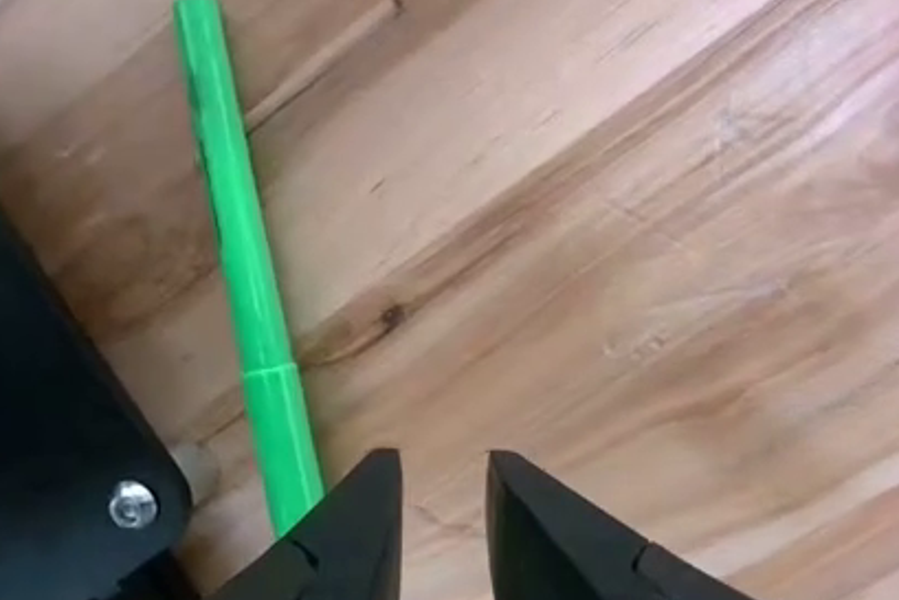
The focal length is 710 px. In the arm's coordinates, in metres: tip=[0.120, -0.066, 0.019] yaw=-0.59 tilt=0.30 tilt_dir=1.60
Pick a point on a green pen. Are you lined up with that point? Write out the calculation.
Green pen: at (275, 398)
Going straight down, the gripper lands at: (472, 434)
Gap right in the picture ≈ -0.038 m
Gap up in the picture ≈ 0.008 m
Picture right, in the arm's axes = (cos(yaw), sin(yaw)) = (cos(-0.59), sin(-0.59)) = (0.831, -0.556)
Picture up, in the arm's axes = (-sin(yaw), cos(yaw)) = (0.556, 0.831)
Move = gap right · picture right + gap up · picture up = -0.038 · (0.831, -0.556) + 0.008 · (0.556, 0.831) = (-0.027, 0.028) m
New position = tip + move = (0.120, -0.066) + (-0.027, 0.028) = (0.093, -0.038) m
Distance to move = √((-0.027)² + 0.028²) = 0.039 m
Lined up (within 0.02 m)? 0.039 ≥ 0.02, so no
